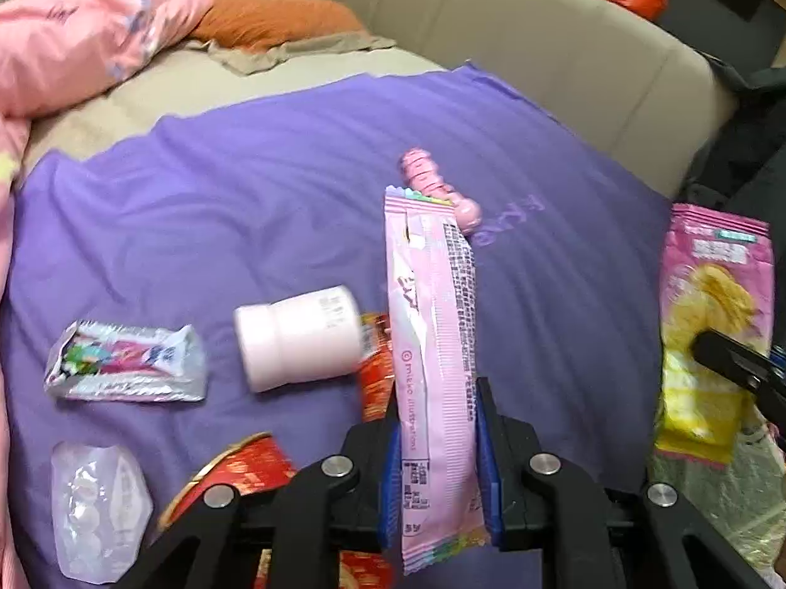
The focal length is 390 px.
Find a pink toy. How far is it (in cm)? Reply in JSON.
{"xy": [422, 176], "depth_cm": 38.3}
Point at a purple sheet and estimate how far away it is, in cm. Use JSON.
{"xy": [258, 201], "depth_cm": 30.4}
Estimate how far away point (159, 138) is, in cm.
32.9
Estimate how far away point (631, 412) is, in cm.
28.1
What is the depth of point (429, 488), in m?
0.096
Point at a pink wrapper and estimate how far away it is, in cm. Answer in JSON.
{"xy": [429, 261], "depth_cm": 11.3}
